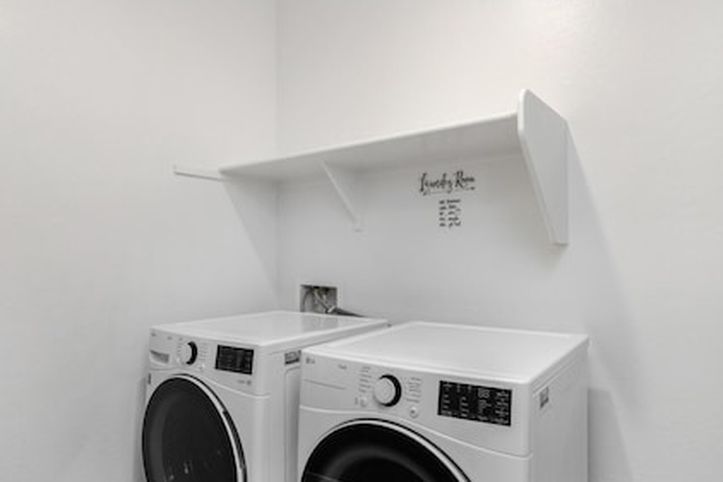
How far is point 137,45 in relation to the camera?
2058 millimetres

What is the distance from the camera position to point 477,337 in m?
1.63

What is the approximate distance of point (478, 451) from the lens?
1.06 meters

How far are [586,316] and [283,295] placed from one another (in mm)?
1455

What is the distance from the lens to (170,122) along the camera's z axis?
84.3 inches

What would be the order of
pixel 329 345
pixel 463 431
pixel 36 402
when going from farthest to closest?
pixel 36 402, pixel 329 345, pixel 463 431

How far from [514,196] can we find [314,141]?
3.43 feet

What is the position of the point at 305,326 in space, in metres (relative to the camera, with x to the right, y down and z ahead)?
(-0.20, 0.31, 1.85)

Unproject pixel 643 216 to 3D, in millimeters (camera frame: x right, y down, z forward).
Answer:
(878, -74, 1522)

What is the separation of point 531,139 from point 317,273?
123 centimetres

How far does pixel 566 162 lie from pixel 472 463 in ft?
3.48

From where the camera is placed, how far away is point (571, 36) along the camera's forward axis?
1674 mm

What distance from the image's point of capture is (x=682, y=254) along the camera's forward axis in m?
1.45

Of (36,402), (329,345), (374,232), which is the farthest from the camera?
(374,232)

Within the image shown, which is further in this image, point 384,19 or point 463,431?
point 384,19

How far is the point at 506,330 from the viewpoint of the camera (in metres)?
1.73

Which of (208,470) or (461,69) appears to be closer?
(208,470)

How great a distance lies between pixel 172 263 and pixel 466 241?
3.88 feet

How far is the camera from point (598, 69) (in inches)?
63.7

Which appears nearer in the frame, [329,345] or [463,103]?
[329,345]

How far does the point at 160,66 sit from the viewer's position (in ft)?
6.96

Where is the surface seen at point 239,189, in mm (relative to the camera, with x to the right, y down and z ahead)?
(-553, -232, 2386)

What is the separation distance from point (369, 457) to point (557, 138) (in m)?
1.13
